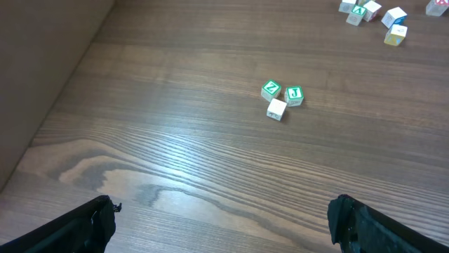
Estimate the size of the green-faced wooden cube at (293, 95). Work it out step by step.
Actual size ≈ 4.1 cm
Opposite edges: (292, 86), (295, 106)
Size in pixels = sqrt((295 - 292)^2 + (106 - 86)^2) = 20 px
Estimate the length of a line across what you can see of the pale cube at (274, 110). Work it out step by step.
Actual size ≈ 3.7 cm
Opposite edges: (272, 117), (279, 100)
Size in pixels = sqrt((279 - 272)^2 + (117 - 100)^2) = 18 px
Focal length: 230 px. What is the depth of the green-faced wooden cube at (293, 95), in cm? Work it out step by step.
Distance = focal length * actual size / size in pixels = 230 * 4.1 / 20 = 47.1 cm
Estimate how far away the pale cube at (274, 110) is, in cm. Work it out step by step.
Distance = focal length * actual size / size in pixels = 230 * 3.7 / 18 = 47.3 cm
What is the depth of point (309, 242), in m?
0.381
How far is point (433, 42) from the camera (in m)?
0.512
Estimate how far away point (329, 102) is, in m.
0.480
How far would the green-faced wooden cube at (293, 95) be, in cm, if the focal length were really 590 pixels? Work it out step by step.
Distance = focal length * actual size / size in pixels = 590 * 4.1 / 20 = 121.0 cm
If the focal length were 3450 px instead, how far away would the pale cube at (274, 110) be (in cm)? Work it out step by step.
Distance = focal length * actual size / size in pixels = 3450 * 3.7 / 18 = 709.2 cm
